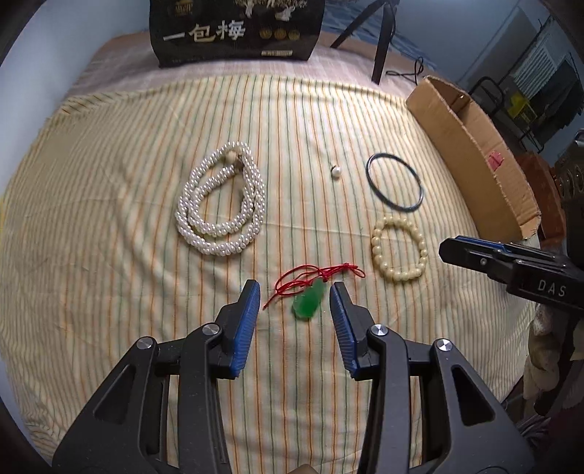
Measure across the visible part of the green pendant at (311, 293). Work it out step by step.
True size ~ 3.3 cm
Edges: (297, 318), (320, 278)
Size in the image = sqrt((320 - 297)**2 + (318 - 278)**2) = 46 px
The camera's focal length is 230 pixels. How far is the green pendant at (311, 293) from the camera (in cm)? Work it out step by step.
Distance from the camera = focal length * true size / size in the image = 230 * 3.3 / 46 = 16.5 cm
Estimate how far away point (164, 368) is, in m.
0.061
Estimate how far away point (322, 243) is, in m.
0.168
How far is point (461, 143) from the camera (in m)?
0.201
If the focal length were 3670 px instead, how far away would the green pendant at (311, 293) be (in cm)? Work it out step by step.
Distance from the camera = focal length * true size / size in the image = 3670 * 3.3 / 46 = 263.3 cm
